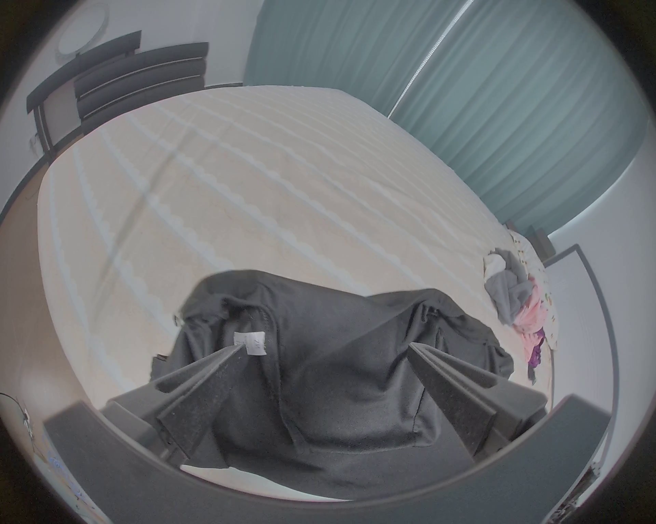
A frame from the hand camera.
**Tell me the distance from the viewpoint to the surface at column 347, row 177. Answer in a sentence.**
The estimated depth of the surface at column 347, row 177 from the camera is 0.323 m.

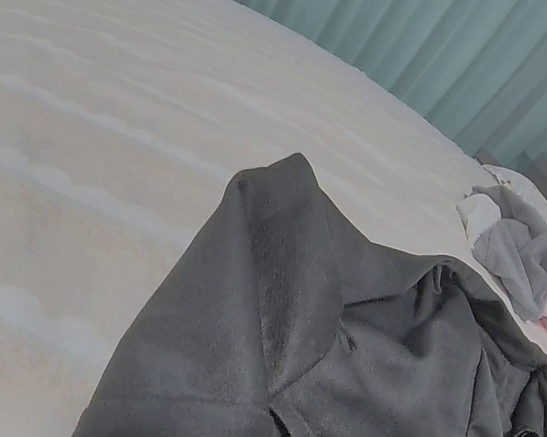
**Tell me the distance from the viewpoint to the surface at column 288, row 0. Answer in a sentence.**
The estimated depth of the surface at column 288, row 0 from the camera is 1.321 m.

